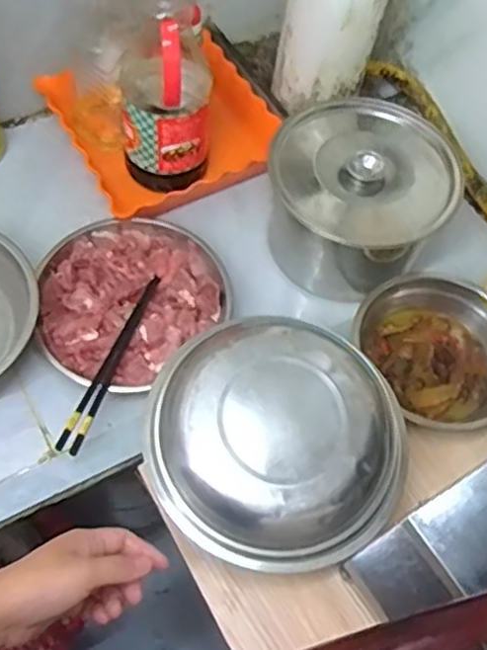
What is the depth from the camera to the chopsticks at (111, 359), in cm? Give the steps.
Edges: (156, 275), (68, 450)
Physical span across the view: about 19.5 cm
Apparent span = sqrt((156 - 68)^2 + (450 - 275)^2) = 196 px
Focal length: about 690 px
Distance from the camera = focal length * physical span / apparent span = 690 * 19.5 / 196 = 68.6 cm
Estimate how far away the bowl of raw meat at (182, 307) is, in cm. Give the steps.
Edges: (40, 305), (232, 305)
Physical span across the view: about 21.0 cm
Apparent span = 232 - 40 = 192 px
Distance from the camera = focal length * physical span / apparent span = 690 * 21.0 / 192 = 75.5 cm
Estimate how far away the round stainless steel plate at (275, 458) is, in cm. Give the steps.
Edges: (144, 443), (406, 444)
Physical span across the view: about 22.9 cm
Apparent span = sqrt((406 - 144)^2 + (444 - 443)^2) = 262 px
Distance from the camera = focal length * physical span / apparent span = 690 * 22.9 / 262 = 60.3 cm
